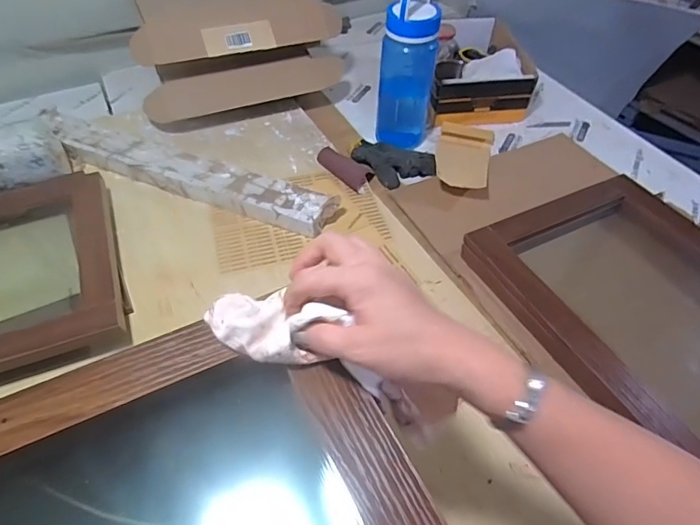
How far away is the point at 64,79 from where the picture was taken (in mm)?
1130

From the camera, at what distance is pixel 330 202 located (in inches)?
31.12

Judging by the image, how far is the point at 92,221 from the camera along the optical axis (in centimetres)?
71.5

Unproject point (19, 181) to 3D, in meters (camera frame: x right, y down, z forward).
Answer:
(-0.590, -0.144, 0.799)

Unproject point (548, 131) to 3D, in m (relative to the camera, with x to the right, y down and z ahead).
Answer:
(0.438, -0.287, 1.048)

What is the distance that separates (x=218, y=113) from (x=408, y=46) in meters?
0.442

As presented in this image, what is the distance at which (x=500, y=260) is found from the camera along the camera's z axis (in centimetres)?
70.7

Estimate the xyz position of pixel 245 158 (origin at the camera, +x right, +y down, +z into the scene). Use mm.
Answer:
(-210, -206, 917)

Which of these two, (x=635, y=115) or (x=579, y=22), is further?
(x=635, y=115)

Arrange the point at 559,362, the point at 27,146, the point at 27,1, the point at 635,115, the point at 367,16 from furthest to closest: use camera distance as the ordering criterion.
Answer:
the point at 635,115 → the point at 367,16 → the point at 27,1 → the point at 27,146 → the point at 559,362

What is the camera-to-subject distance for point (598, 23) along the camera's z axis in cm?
141.5

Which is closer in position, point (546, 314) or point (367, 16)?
point (546, 314)

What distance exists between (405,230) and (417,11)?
37.3 centimetres

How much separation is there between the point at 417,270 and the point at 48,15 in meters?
1.042

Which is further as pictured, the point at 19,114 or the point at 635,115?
the point at 635,115

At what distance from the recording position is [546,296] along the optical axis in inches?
26.43

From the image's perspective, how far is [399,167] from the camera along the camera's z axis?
35.82 inches

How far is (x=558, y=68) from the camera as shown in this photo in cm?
154.0

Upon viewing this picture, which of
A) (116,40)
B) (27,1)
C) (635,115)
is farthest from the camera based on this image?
(635,115)

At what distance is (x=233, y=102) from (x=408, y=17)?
1.403 ft

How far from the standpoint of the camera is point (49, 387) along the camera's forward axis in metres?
0.319

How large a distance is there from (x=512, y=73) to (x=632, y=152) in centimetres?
30.5
